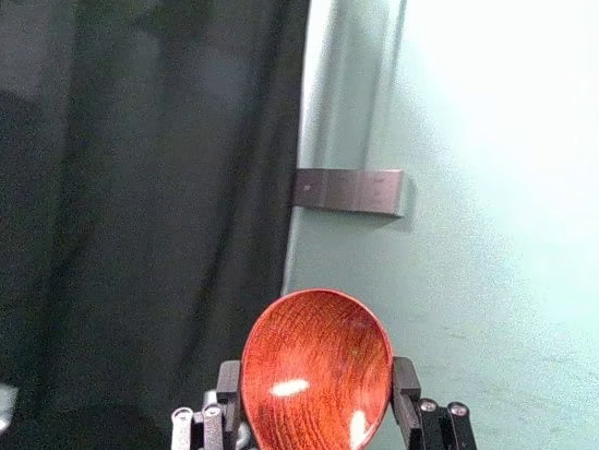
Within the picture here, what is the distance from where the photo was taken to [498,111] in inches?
29.33

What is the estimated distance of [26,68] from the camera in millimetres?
675

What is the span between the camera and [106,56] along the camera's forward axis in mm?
747

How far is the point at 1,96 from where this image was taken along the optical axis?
0.66 metres

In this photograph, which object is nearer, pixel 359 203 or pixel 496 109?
pixel 496 109

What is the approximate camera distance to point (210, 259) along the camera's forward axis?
913 millimetres

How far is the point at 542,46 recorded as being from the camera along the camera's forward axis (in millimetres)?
704

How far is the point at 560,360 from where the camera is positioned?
666mm

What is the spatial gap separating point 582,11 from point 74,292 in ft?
3.18

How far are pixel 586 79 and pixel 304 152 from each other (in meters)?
0.54

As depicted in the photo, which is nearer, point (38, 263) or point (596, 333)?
point (596, 333)

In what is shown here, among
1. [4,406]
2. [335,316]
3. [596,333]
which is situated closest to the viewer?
[335,316]

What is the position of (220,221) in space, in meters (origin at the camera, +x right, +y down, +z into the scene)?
(-0.168, -0.008, 0.916)

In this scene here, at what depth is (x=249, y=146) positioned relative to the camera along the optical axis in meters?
0.95

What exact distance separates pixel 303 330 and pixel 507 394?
67.8 cm

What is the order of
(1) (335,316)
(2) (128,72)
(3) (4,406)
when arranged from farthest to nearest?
(2) (128,72), (3) (4,406), (1) (335,316)

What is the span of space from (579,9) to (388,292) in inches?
22.33

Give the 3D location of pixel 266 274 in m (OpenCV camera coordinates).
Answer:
(-0.075, 0.114, 0.986)

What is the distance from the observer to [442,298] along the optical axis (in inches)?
31.02

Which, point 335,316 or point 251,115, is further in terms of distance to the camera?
point 251,115

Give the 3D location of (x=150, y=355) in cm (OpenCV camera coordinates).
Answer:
(-30.8, 26.9, 87.8)

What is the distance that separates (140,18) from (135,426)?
75.8 cm

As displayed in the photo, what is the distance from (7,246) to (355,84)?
0.73 meters
